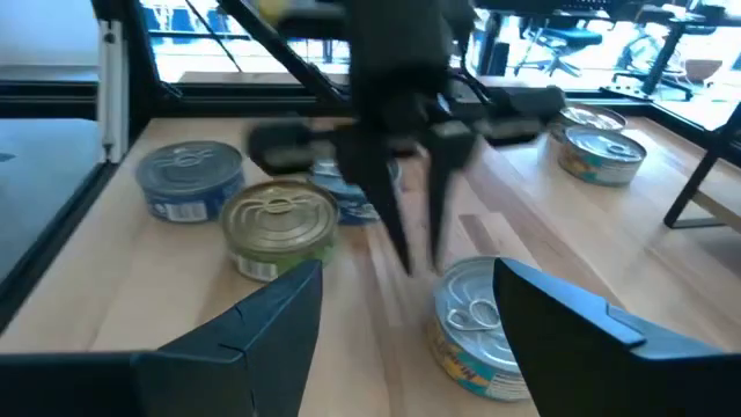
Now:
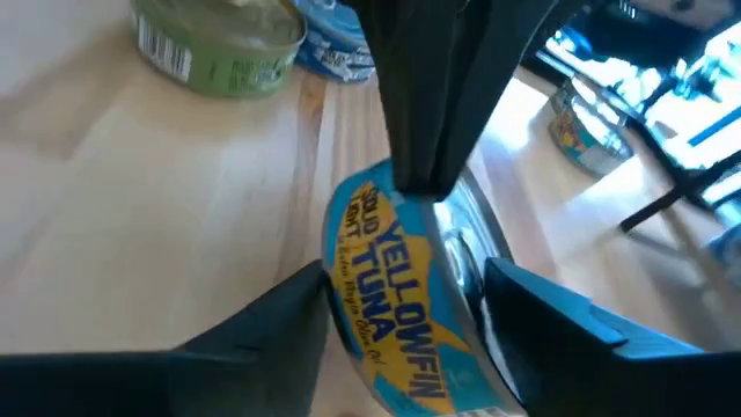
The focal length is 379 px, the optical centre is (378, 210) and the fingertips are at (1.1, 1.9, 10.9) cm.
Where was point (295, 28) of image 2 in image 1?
[330, 205]
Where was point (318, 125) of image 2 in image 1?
[371, 260]
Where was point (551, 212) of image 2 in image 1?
[590, 243]
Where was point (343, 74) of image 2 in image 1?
[374, 216]
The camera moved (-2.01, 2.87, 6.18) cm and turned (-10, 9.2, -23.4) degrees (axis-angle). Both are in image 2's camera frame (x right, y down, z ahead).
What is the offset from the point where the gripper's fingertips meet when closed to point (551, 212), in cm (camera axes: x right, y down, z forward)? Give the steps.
In image 1: (590, 243)
Lens distortion: small
Corrected for the turn = (590, 243) rotated by (10, -9.2, 23.4) degrees = (500, 242)
Parallax in x = 500 - 551 = -51 px
Pixels from centre = 500 - 378 = 122 px
Depth = (focal length * move right - pixels from centre * move ahead) / parallax = (379 * (-2.01) - 122 * 6.18) / (-51) = (-761.79 - 753.96) / (-51) = -1515.75 / (-51) = 29.7 cm
Right of the camera = (x - centre x) * depth / focal length = (551 - 378) * 29.7 / 379 = 13.6 cm
Down from the camera = (y - centre y) * depth / focal length = (212 - 210) * 29.7 / 379 = 0.2 cm
Offset = (right, down, depth) - fingertips = (13.6, 0.2, 29.7) - (1.1, 1.9, 10.9) = (12.5, -1.7, 18.8) cm
Is that point where the fingertips would close? no
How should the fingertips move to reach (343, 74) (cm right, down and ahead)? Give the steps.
In image 1: (374, 216)
Lens distortion: small
Corrected for the turn = (374, 216) rotated by (10, -9.2, 23.4) degrees = (325, 136)
Parallax in y = 136 - 74 = 62 px
Pixels from centre = 136 - 210 = -74 px
Depth = (focal length * move down - pixels from centre * move ahead) / parallax = (379 * 2.87 - (-74) * 6.18) / 62 = (1087.73 - (-457.32)) / 62 = 1545.05 / 62 = 24.9 cm
Right of the camera = (x - centre x) * depth / focal length = (343 - 378) * 24.9 / 379 = -2.3 cm
Down from the camera = (y - centre y) * depth / focal length = (74 - 210) * 24.9 / 379 = -8.9 cm
Offset = (right, down, depth) - fingertips = (-2.3, -8.9, 24.9) - (1.1, 1.9, 10.9) = (-3.4, -10.8, 14.0) cm
Is that point where the fingertips would close? no
